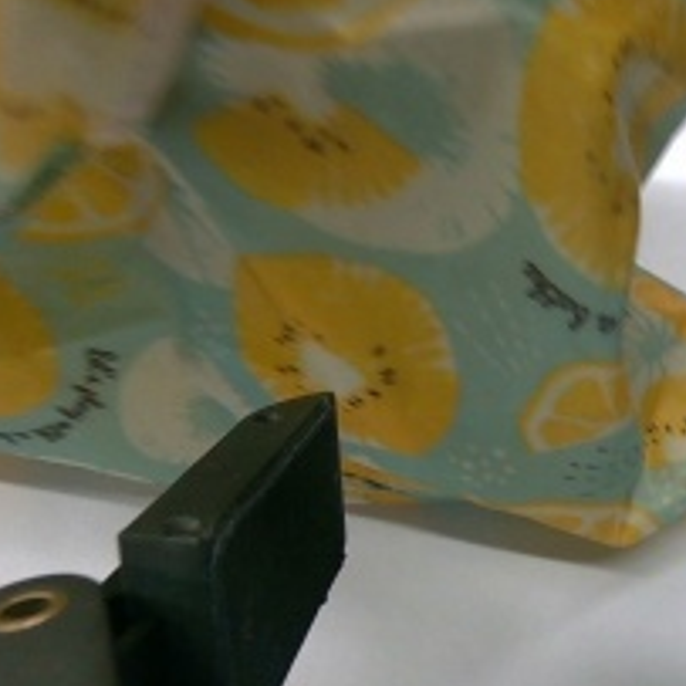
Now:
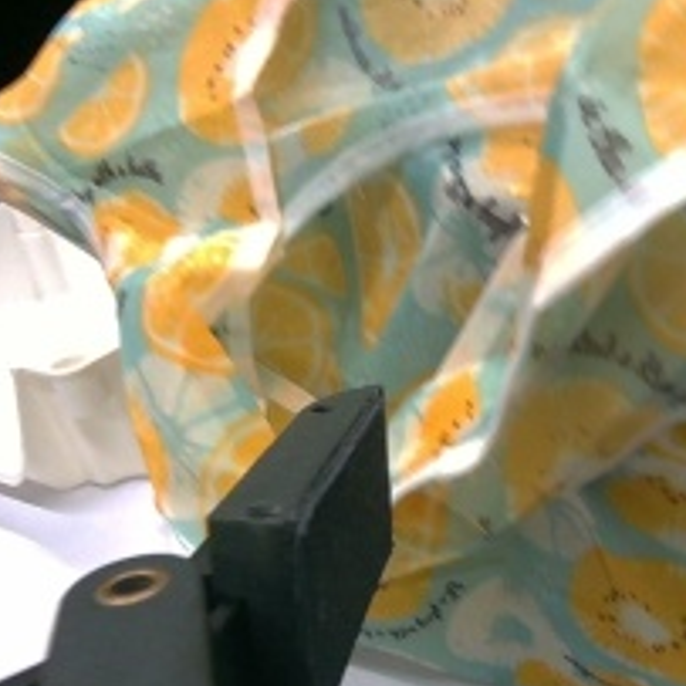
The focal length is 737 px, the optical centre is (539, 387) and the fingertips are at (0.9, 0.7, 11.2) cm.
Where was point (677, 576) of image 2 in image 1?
[351, 281]
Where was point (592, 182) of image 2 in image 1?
out of view
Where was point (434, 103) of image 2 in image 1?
out of view
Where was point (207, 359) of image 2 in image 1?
out of view
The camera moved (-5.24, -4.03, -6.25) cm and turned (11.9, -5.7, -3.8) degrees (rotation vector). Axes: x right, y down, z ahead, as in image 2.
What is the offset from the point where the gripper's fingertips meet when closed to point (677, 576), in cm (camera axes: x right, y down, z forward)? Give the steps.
Match in image 1: (351, 281)
Lens distortion: small
Without the rotation = (351, 281) rotated by (-11.9, 5.7, 3.8) degrees = (431, 426)
Shift in x = 431 - 677 = -246 px
Pixels from centre = 431 - 539 = -108 px
Depth = (focal length × move right - pixels from centre × move ahead) / shift = (737 × (-5.24) - (-108) × (-6.25)) / (-246) = (-3861.88 - 675) / (-246) = -4536.88 / (-246) = 18.4 cm
Right of the camera = (x - centre x) × depth / focal length = (677 - 539) × 18.4 / 737 = 3.4 cm
Down from the camera = (y - centre y) × depth / focal length = (576 - 387) × 18.4 / 737 = 4.7 cm
Offset = (right, down, depth) - fingertips = (3.4, 4.7, 18.4) - (0.9, 0.7, 11.2) = (2.5, 4.0, 7.2) cm
Would the fingertips close on that exact spot? no
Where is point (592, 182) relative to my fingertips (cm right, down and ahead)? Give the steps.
Match in image 1: out of view, so can't triangulate
Estimated depth ≈ 13.0 cm
Right of the camera = (x - centre x) × depth / focal length = (592 - 539) × 13.0 / 737 = 0.9 cm
Down from the camera = (y - centre y) × depth / focal length = (182 - 387) × 13.0 / 737 = -3.6 cm
Offset = (right, down, depth) - fingertips = (0.9, -3.6, 13.0) - (0.9, 0.7, 11.2) = (0.0, -4.3, 1.8) cm
Would the fingertips close on that exact spot? no
